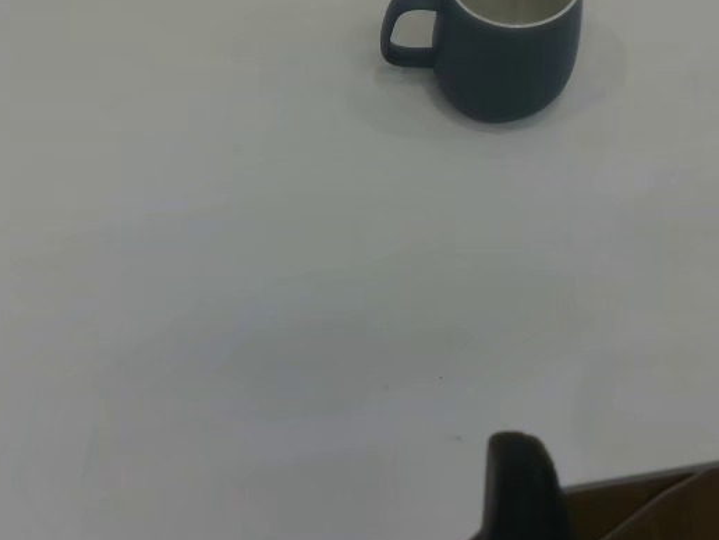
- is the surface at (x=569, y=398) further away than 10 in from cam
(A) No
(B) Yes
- B
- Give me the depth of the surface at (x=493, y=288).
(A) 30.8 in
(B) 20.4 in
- B
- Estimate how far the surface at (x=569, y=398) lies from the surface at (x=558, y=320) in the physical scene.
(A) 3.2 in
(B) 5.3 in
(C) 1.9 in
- C
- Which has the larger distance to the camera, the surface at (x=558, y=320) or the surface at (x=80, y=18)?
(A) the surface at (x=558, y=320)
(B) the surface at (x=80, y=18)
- B
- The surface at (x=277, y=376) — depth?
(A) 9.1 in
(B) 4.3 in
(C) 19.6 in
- C
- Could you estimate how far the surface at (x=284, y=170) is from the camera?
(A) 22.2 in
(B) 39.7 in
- A
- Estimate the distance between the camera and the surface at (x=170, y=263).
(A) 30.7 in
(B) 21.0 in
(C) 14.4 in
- B
